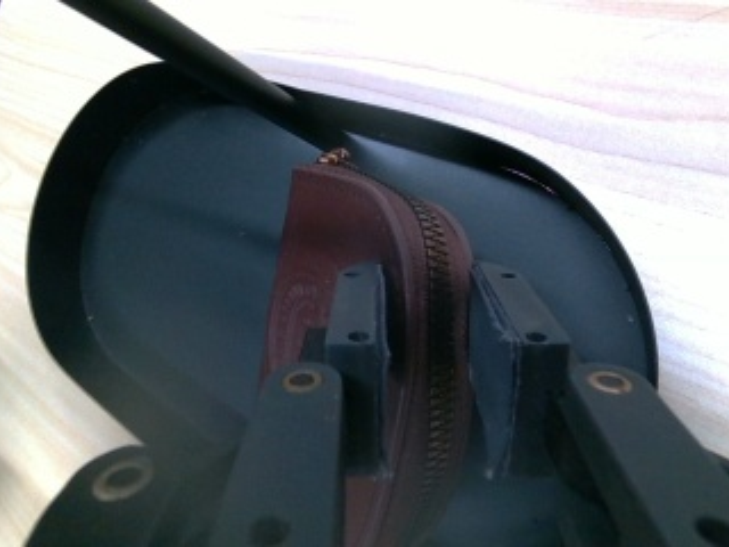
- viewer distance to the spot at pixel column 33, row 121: 0.341 m
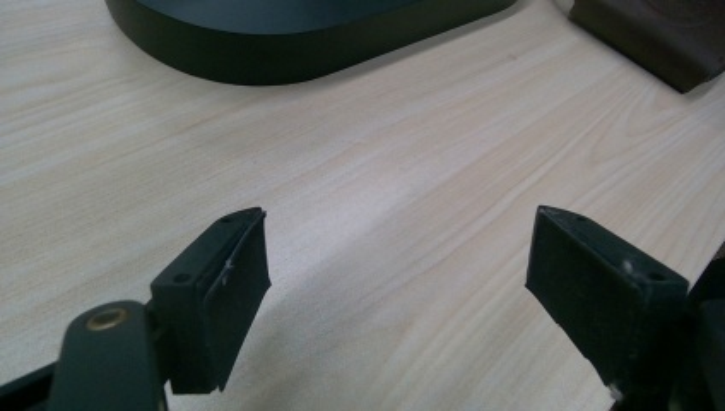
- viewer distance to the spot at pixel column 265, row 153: 0.162 m
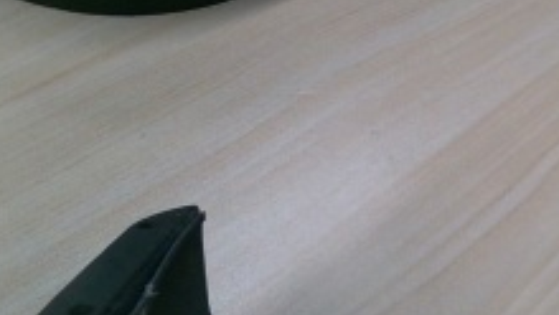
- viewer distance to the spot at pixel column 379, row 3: 0.192 m
